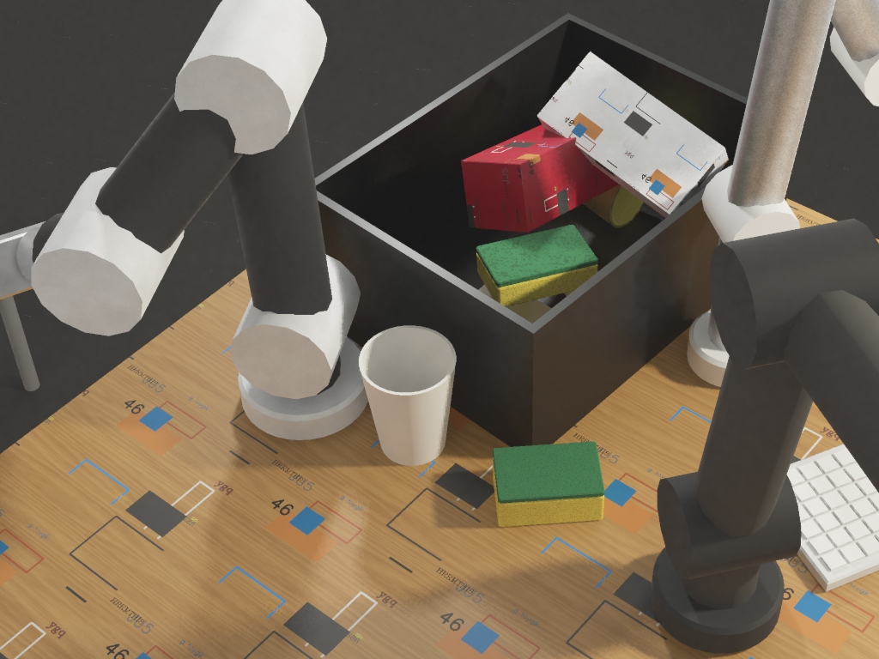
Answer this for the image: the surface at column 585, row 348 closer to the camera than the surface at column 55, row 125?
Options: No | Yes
Yes
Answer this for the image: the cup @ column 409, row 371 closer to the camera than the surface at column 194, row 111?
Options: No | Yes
No
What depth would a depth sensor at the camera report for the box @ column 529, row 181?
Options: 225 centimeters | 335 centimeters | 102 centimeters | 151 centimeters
151 centimeters
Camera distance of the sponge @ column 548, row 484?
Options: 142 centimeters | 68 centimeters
142 centimeters
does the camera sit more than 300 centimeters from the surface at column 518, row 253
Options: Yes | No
No
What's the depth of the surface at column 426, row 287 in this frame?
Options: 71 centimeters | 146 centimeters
146 centimeters
